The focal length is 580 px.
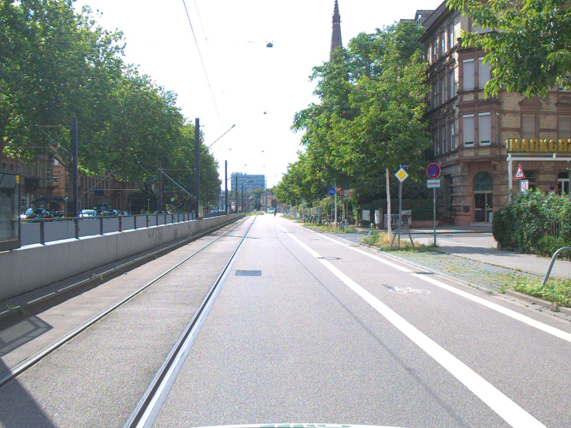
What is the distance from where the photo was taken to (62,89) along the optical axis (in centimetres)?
4387

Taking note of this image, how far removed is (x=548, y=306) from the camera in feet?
30.6

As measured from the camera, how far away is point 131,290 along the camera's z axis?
435 inches

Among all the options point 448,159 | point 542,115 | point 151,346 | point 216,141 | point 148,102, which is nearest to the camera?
point 151,346

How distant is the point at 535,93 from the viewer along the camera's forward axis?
367 inches

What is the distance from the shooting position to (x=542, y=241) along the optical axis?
59.8ft

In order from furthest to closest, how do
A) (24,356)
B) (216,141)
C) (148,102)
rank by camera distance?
1. (148,102)
2. (216,141)
3. (24,356)

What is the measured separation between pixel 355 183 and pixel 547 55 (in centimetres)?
3479

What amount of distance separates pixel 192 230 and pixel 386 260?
16981 mm

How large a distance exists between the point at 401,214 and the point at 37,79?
2842 centimetres

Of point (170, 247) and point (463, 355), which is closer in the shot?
point (463, 355)

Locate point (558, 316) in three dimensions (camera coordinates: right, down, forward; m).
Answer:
(4.10, 1.47, 8.76)

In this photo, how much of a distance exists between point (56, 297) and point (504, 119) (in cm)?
3748

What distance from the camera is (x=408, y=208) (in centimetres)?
4263

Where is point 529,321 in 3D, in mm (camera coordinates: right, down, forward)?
(3488, 1470, 8303)

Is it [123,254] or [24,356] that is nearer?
[24,356]

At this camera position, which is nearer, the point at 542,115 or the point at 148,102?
the point at 542,115

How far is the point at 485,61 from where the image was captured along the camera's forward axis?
1003cm

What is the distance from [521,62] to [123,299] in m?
7.37

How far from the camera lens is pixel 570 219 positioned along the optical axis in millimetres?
16341

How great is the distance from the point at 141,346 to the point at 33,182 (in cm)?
7859

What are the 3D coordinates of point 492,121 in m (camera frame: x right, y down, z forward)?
(14.25, -6.08, 39.98)

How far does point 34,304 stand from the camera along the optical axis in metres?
8.56
